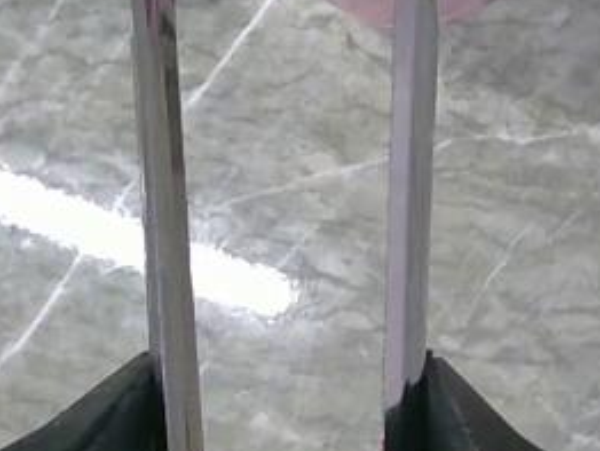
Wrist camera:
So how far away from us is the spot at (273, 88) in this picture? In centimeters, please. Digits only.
37.7
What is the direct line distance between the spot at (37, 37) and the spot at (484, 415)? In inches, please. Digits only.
13.4
